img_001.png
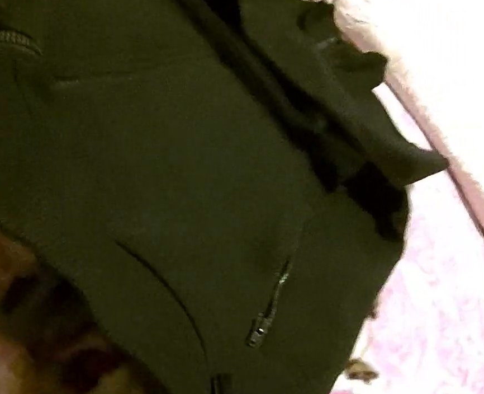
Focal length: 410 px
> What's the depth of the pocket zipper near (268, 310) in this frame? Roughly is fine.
25 cm.
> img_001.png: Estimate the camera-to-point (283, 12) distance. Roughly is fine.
53 cm.
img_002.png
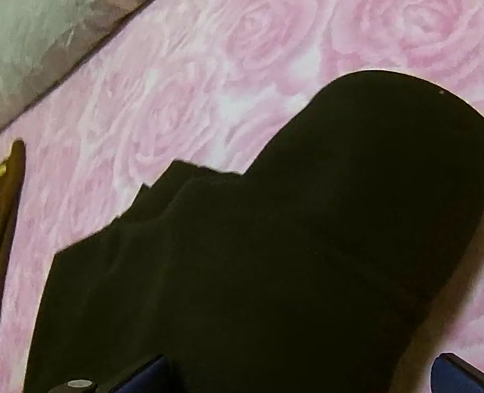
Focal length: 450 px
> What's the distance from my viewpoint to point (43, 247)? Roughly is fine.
50 cm.
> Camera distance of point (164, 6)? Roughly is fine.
51 cm.
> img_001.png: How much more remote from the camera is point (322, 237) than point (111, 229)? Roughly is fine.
12 cm.
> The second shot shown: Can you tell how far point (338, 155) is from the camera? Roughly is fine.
16 cm.
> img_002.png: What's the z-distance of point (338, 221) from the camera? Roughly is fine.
15 cm.
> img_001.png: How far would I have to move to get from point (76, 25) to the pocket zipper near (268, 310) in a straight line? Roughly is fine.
24 cm.
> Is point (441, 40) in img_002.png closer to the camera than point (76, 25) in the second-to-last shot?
Yes.
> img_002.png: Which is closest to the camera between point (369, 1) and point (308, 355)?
Point (308, 355).
